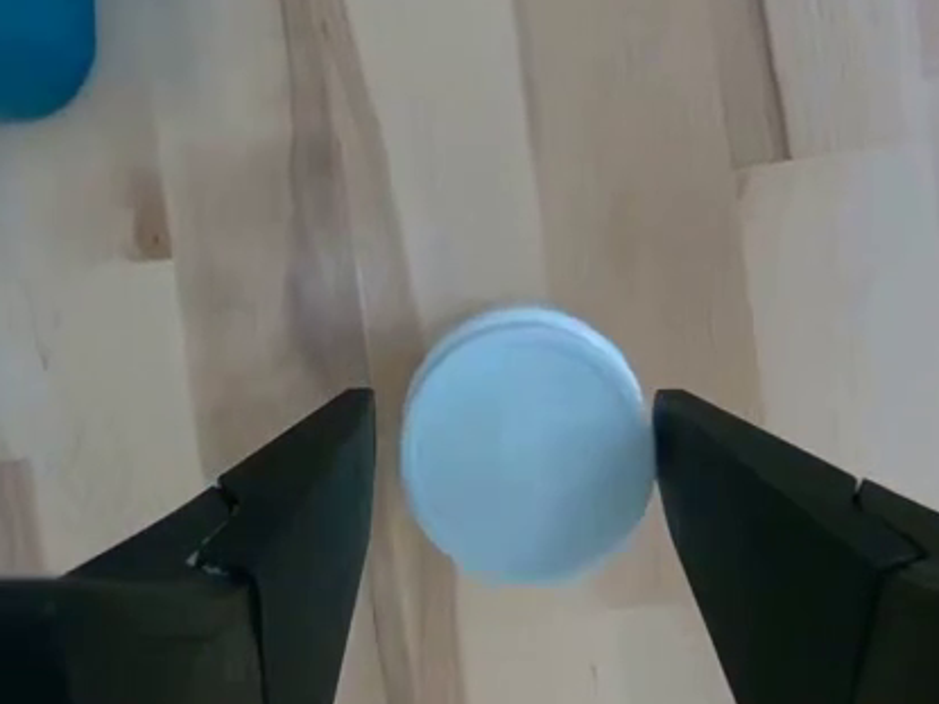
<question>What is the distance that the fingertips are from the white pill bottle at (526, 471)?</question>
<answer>Distance is 0.9 centimeters.</answer>
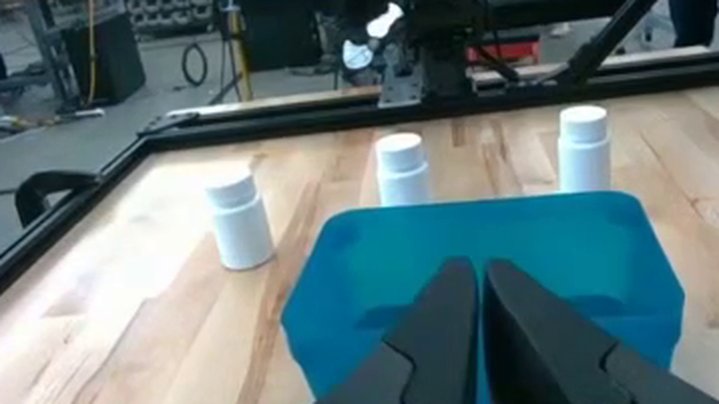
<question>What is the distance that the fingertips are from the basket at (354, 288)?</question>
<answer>Distance is 28.9 centimeters.</answer>
